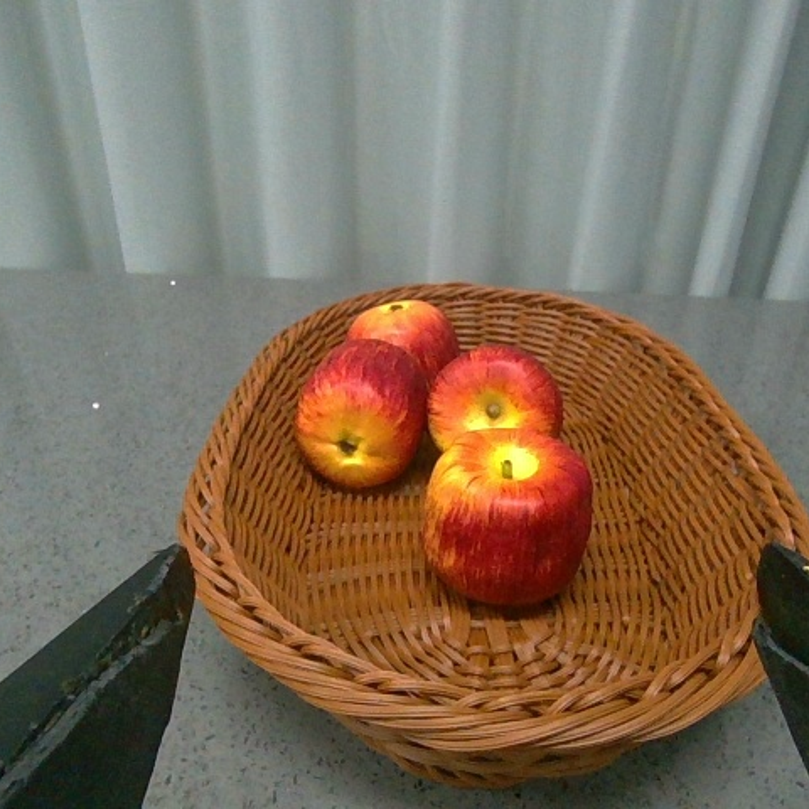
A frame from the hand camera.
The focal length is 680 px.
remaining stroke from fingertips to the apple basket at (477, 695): 4.1 centimetres
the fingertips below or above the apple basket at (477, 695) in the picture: above
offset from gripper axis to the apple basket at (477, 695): 1.1 centimetres right / 8.6 centimetres down
